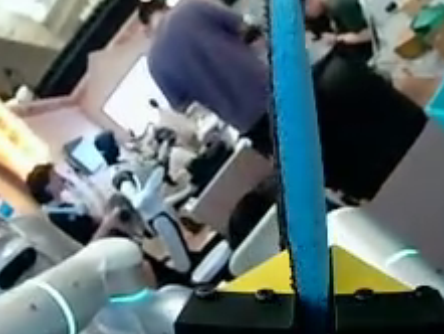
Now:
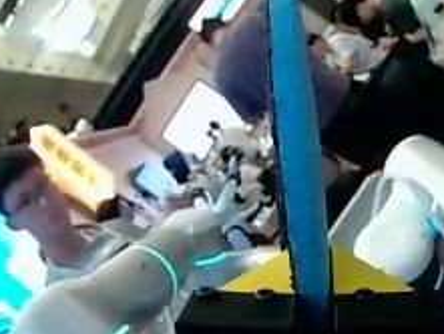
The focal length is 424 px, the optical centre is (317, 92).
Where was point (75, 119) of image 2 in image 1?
[17, 86]
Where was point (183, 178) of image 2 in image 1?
[113, 159]
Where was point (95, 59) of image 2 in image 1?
[45, 23]
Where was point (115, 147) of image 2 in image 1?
[54, 117]
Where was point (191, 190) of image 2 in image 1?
[120, 173]
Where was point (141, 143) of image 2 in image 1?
[81, 115]
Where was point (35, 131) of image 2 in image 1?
out of view
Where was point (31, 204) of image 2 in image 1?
out of view
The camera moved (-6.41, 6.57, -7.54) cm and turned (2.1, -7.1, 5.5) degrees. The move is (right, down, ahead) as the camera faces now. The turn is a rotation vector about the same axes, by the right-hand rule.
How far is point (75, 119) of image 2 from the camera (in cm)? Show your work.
Match in image 1: (17, 86)
Lens distortion: too large to triangulate
Estimated depth ≈ 675.4 cm
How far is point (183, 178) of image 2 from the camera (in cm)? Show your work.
Match in image 1: (113, 159)
Lens distortion: too large to triangulate
Estimated depth ≈ 316.9 cm
